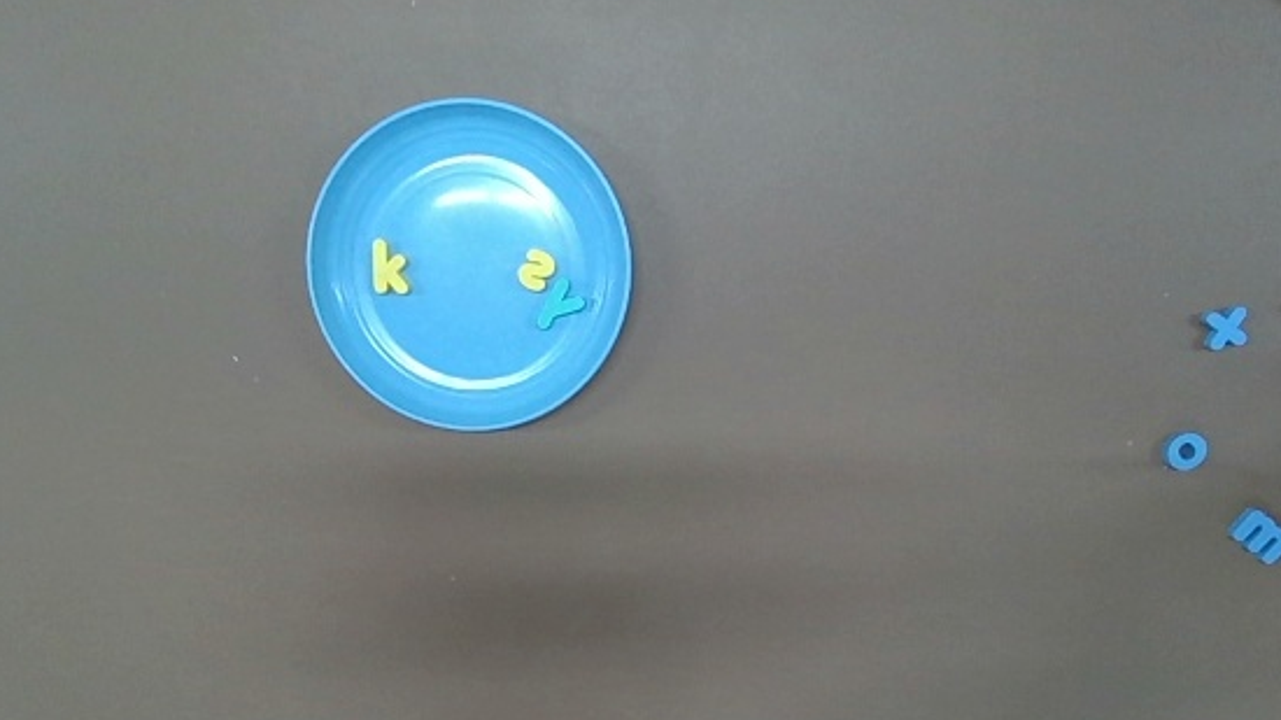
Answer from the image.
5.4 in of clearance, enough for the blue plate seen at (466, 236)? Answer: no
